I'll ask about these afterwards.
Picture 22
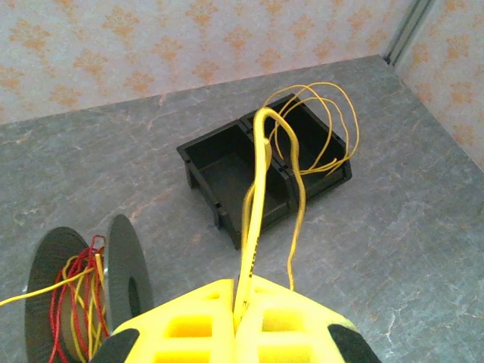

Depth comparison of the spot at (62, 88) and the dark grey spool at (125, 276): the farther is the spot at (62, 88).
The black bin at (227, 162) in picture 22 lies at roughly 55 cm from the camera.
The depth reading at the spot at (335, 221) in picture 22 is 50 cm.
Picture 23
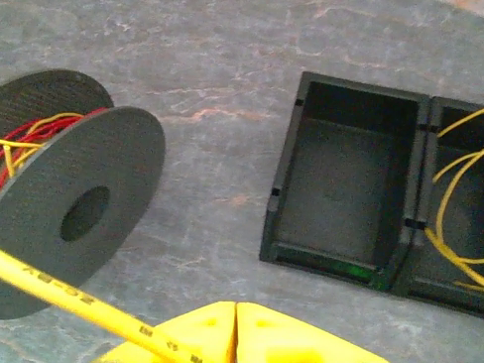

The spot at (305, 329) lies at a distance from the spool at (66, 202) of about 25 cm.
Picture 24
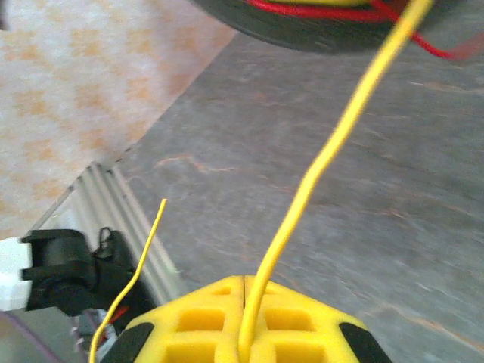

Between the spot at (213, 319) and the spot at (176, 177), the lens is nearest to the spot at (213, 319).
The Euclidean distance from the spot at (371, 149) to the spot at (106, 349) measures 44 cm.
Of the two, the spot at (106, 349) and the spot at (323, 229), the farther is the spot at (106, 349).
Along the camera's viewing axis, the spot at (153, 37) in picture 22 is 54 cm out.
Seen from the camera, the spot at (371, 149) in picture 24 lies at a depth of 35 cm.
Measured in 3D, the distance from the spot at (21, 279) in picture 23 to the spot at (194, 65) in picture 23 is 45 cm.
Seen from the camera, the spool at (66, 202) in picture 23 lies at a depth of 29 cm.
